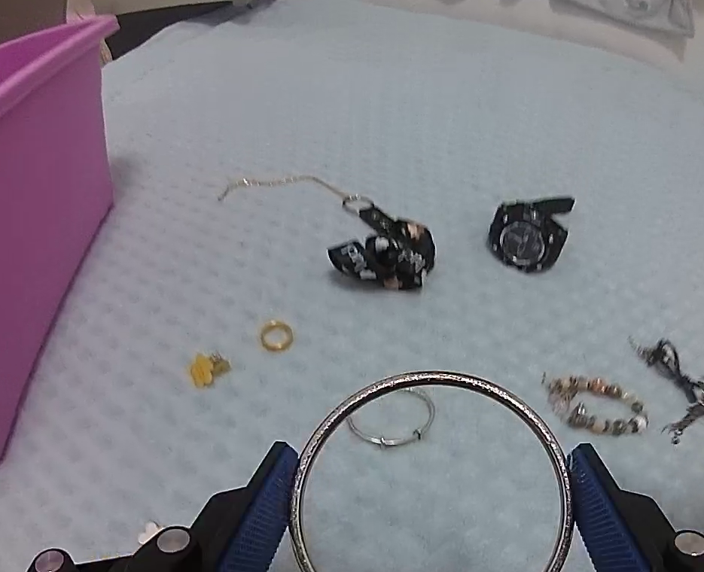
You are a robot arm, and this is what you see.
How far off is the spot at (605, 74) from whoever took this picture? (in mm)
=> 933 millimeters
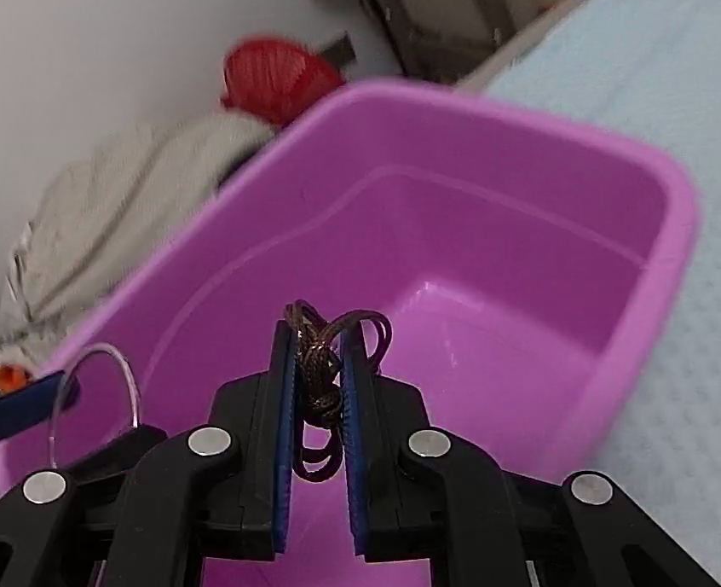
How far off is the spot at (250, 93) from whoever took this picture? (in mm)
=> 1049 millimeters
